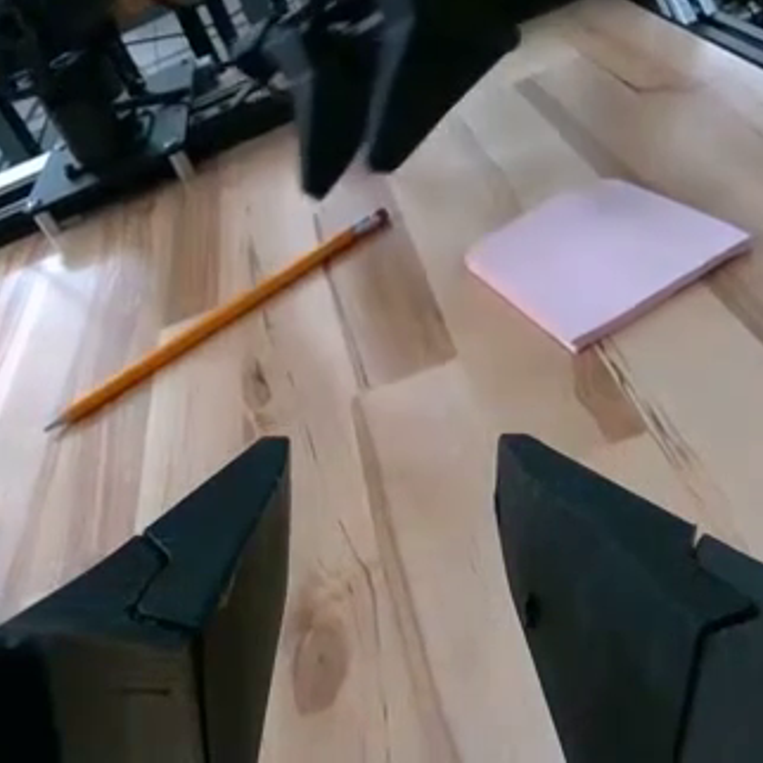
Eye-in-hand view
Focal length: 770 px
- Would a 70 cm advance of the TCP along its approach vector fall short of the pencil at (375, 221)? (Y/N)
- N
